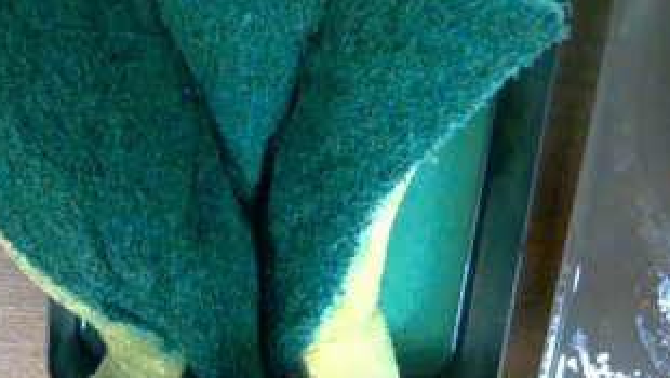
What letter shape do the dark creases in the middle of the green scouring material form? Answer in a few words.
A Y shape
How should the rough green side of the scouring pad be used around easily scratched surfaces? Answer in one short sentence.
Keep the rough side off delicate surfaces, or rub only very lightly, so it doesn't scratch them.
Please report the distance between the lens and the surface at (161, 180).
Approximately 8.2 cm
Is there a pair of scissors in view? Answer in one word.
No
